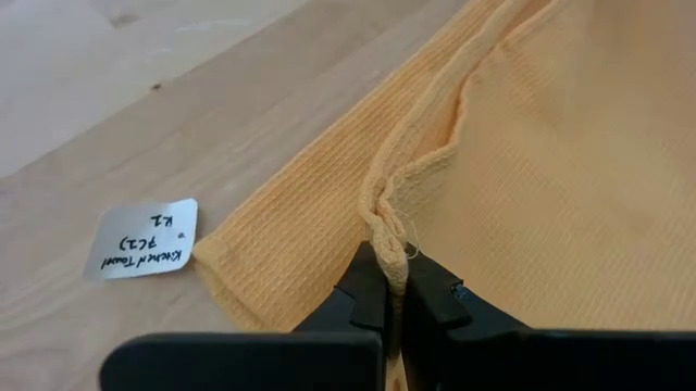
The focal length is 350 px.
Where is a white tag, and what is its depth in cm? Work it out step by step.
Position in the image: (143, 240)
Edge pixels: (93, 241), (196, 236)
Span in the image = √((196 - 93)² + (241 - 236)²) = 103 px
Real span ≈ 4.5 cm
Depth = focal length · real span / span in the image = 350 · 4.5 / 103 = 15.3 cm
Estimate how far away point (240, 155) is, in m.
0.183
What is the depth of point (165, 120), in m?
0.184
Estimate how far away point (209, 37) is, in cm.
20.6
